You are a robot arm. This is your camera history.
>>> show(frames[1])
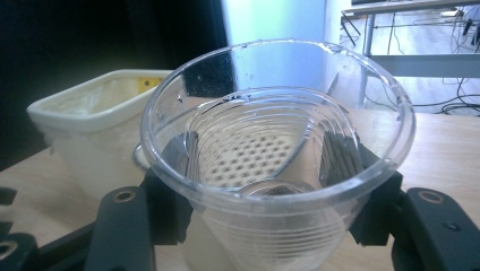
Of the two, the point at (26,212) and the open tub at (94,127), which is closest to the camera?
The open tub at (94,127)
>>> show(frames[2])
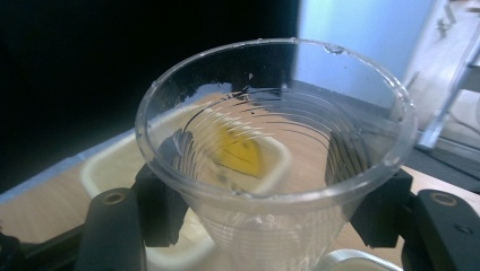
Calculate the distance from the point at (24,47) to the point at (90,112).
33.8 centimeters
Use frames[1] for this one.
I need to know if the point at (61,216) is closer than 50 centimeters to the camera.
Yes
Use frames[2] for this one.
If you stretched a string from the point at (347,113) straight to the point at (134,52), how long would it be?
120.9 centimeters
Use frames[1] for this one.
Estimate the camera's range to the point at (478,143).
36.4 centimeters
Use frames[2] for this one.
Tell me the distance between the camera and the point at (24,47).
83.3 centimeters
